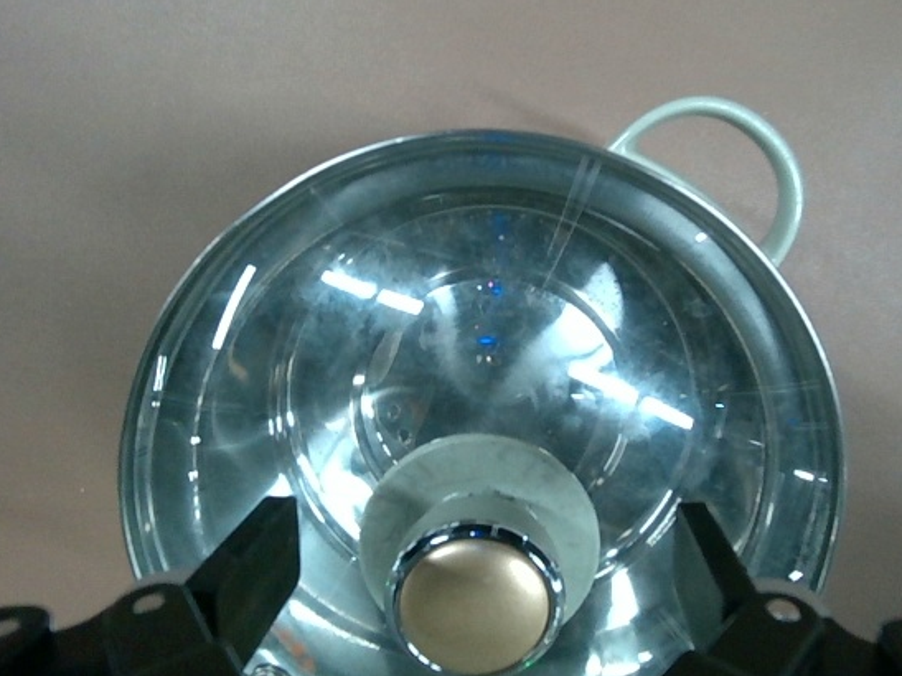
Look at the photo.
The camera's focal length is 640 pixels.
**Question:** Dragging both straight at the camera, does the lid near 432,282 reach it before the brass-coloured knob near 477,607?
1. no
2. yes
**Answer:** 1. no

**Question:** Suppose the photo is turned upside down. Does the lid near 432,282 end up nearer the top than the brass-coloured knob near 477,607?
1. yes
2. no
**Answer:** 2. no

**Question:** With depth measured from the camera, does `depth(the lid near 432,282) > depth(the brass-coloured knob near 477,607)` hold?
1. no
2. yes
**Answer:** 2. yes

